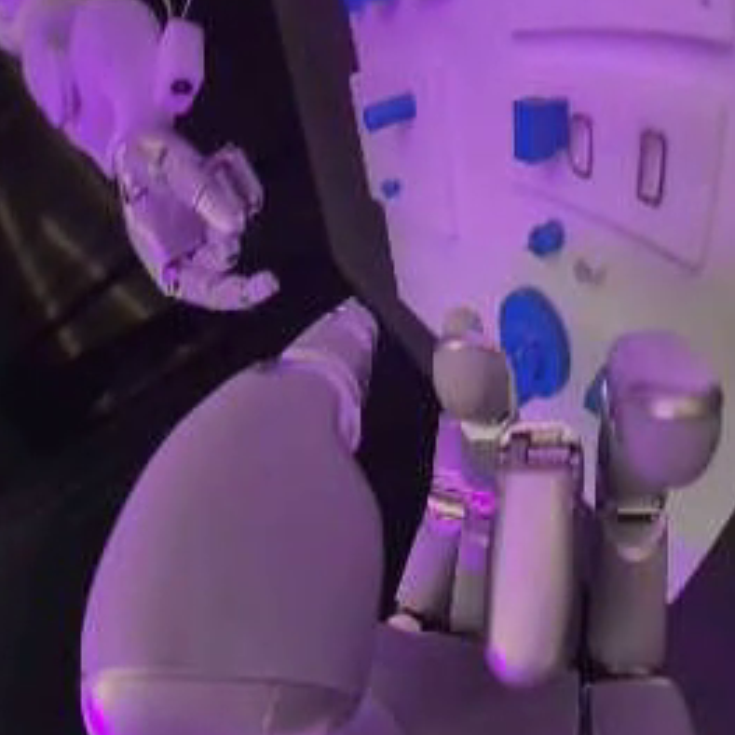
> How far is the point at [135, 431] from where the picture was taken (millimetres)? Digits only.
1130
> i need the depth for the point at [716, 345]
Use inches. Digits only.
4.6
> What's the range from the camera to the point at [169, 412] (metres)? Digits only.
1.155
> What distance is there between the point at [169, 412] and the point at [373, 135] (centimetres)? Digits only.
109.7
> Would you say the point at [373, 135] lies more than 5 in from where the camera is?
Yes.
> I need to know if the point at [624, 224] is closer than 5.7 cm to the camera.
No.
